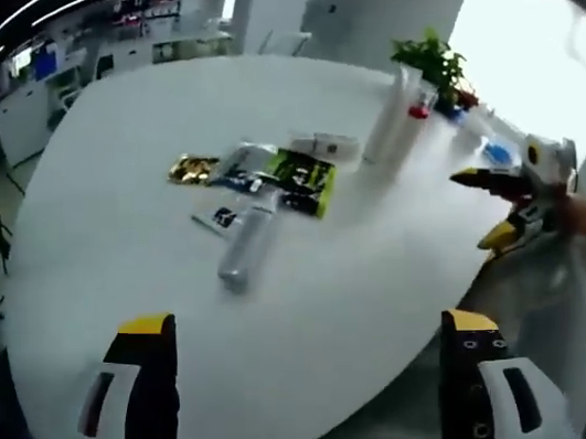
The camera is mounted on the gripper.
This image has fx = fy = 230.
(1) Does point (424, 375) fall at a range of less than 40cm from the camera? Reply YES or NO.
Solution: YES
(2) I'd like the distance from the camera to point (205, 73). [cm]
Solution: The camera is 62.6cm from point (205, 73).
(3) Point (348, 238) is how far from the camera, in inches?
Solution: 10.7in from the camera.
